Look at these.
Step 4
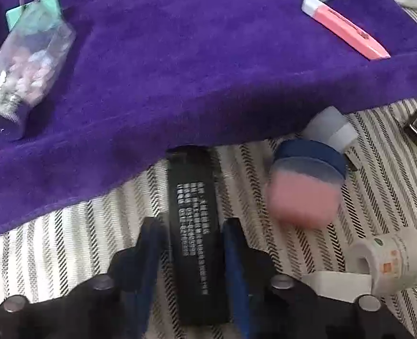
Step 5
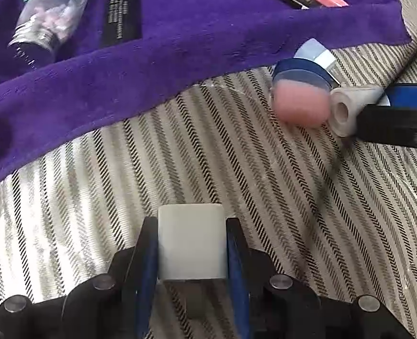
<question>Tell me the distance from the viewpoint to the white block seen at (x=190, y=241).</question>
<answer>Estimated at 104 mm.</answer>
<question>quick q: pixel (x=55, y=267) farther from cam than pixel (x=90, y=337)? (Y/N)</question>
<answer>Y</answer>
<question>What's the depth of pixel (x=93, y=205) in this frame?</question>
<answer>It's about 128 mm away.</answer>
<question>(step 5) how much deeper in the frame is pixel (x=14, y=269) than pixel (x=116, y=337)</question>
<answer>The gap is 46 mm.</answer>
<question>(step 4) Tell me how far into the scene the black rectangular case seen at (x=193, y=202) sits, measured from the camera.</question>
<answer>Maybe 124 mm.</answer>
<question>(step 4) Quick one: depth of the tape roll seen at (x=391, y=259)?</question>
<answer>100 mm.</answer>
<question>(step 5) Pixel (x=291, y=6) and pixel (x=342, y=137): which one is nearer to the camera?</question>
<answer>Pixel (x=342, y=137) is nearer.</answer>
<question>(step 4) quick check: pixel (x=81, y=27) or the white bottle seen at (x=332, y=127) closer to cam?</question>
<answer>I'd say the white bottle seen at (x=332, y=127).</answer>
